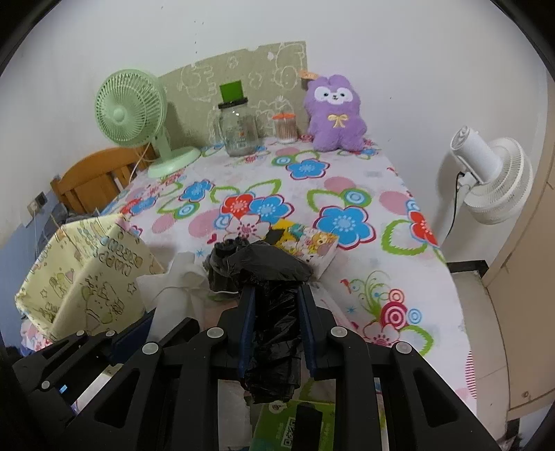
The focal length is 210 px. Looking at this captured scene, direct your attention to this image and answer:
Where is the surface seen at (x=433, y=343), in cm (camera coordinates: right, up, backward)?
(14.2, -9.6, -13.6)

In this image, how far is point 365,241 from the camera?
23.9cm

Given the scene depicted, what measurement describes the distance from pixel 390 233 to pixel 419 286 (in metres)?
0.082

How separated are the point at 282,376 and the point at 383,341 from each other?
0.105 metres

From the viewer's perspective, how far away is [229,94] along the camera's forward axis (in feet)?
1.300

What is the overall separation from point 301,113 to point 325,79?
5.02 inches

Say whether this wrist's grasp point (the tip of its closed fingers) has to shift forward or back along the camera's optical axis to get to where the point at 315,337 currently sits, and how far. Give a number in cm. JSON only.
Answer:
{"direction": "back", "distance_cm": 5.5}

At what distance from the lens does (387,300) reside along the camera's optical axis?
0.589 ft

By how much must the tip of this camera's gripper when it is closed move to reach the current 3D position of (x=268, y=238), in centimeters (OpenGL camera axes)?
(-0.9, 3.6, -10.1)

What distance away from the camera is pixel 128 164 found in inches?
25.97

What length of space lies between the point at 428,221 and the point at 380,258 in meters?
0.689

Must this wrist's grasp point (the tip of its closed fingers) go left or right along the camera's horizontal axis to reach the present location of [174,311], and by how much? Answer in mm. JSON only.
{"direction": "left", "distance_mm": 70}

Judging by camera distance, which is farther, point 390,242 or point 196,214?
point 196,214

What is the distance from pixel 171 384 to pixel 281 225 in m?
0.201

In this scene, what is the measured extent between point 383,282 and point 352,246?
0.189 feet

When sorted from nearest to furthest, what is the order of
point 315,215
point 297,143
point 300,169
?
point 315,215 < point 300,169 < point 297,143

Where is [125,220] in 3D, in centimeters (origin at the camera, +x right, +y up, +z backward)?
(-15.7, 1.8, -18.3)

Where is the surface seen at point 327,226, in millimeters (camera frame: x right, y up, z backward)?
(66, 15, -266)

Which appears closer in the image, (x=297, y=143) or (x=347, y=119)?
(x=347, y=119)

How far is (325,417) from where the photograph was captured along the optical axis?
100 millimetres

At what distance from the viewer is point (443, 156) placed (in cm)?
51.1

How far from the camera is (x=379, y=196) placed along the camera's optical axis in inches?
11.82

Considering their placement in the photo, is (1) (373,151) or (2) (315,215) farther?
(1) (373,151)

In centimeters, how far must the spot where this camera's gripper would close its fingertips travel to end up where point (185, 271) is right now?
6.9

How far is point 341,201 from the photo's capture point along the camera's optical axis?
30.1 cm

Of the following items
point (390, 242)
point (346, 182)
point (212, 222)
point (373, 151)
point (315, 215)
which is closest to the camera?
point (390, 242)

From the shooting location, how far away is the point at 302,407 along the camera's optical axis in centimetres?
10.8
